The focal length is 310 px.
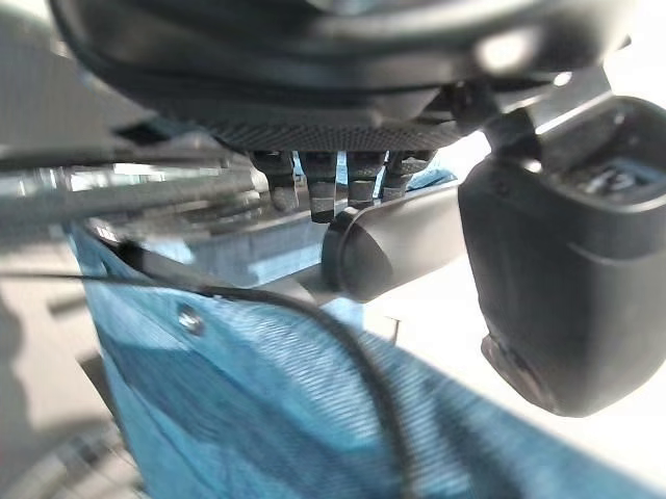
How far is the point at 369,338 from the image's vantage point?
0.10m

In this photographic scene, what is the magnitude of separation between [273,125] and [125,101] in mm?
252

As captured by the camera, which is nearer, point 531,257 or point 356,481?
point 531,257

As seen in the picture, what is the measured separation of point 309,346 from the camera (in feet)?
0.37

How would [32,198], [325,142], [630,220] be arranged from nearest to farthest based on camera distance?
[630,220]
[325,142]
[32,198]

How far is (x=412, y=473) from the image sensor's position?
8.9 centimetres

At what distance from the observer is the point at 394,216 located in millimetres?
158

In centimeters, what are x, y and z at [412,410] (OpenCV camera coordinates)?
(1.9, 4.4, 9.3)

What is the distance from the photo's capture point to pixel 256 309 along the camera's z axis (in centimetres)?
12.6

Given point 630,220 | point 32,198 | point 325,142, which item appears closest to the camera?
point 630,220

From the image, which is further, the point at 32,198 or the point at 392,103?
the point at 32,198

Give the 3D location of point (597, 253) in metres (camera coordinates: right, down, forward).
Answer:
(0.045, -0.001, 0.056)

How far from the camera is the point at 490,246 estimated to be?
0.08m

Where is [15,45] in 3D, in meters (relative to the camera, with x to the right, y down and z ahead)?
(-0.222, -0.145, 0.203)

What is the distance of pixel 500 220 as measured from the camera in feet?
0.23

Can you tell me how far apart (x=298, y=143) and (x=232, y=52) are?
0.097 feet

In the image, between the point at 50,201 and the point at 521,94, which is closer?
the point at 521,94

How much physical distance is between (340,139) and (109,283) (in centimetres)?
16.8

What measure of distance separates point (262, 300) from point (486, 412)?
87 mm

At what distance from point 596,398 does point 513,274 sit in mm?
40

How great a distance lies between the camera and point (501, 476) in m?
0.08

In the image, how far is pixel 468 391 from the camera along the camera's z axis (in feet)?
0.29
